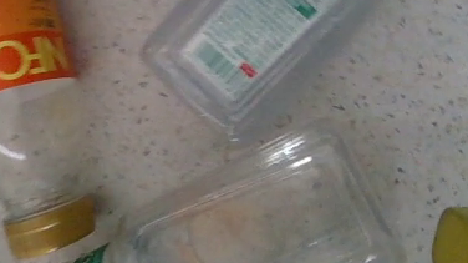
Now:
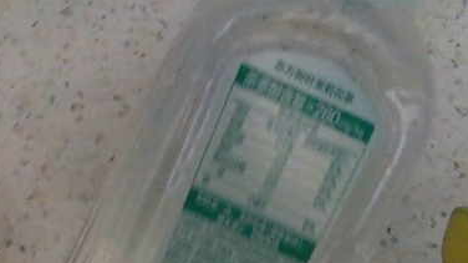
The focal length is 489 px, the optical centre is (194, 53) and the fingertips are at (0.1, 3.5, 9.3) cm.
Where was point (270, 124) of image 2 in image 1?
out of view
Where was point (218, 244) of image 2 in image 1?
out of view
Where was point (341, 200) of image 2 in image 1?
out of view
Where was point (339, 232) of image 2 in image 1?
[331, 10]
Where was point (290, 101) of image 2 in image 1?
out of view
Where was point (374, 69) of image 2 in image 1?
out of view
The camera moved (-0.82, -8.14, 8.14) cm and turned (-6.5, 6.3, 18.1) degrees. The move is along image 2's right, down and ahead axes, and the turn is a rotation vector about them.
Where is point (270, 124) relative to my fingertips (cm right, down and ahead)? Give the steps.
Match in image 1: out of view, so can't triangulate
Depth by eye ≈ 9.4 cm
Right of the camera = (x − centre x) × depth / focal length = (270 − 194) × 9.4 / 489 = 1.5 cm
Down from the camera = (y − centre y) × depth / focal length = (124 − 53) × 9.4 / 489 = 1.4 cm
From the fingertips = (right, down, depth) − fingertips = (1.5, 1.4, 9.4) − (0.1, 3.5, 9.3) = (1.4, -2.1, 0.1) cm
Would the fingertips close on that exact spot? no
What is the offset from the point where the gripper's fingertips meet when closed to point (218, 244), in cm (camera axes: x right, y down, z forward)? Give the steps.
Match in image 1: out of view, so can't triangulate
Depth by eye ≈ 9.4 cm
Right of the camera = (x − centre x) × depth / focal length = (218 − 194) × 9.4 / 489 = 0.5 cm
Down from the camera = (y − centre y) × depth / focal length = (244 − 53) × 9.4 / 489 = 3.7 cm
From the fingertips = (right, down, depth) − fingertips = (0.5, 3.7, 9.4) − (0.1, 3.5, 9.3) = (0.4, 0.2, 0.1) cm
Would the fingertips close on that exact spot? yes
